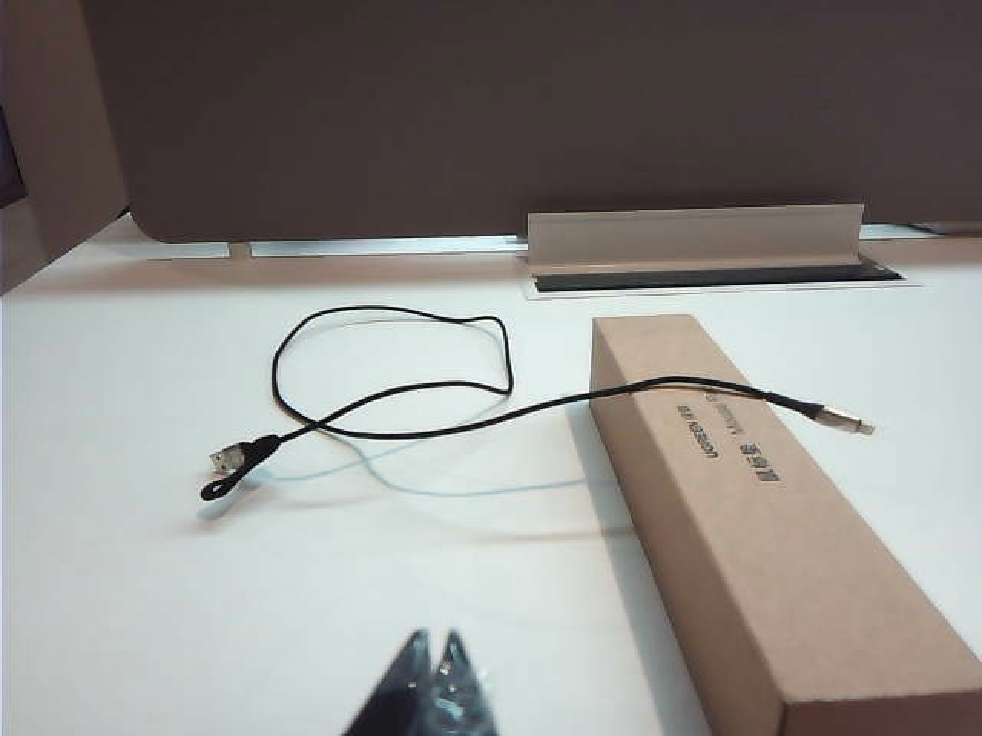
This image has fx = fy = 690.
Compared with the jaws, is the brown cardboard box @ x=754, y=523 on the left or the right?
right

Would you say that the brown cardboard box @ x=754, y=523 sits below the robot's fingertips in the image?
no

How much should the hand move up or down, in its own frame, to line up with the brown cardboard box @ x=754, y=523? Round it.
4 in down

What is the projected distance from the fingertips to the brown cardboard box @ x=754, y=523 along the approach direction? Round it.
6 in

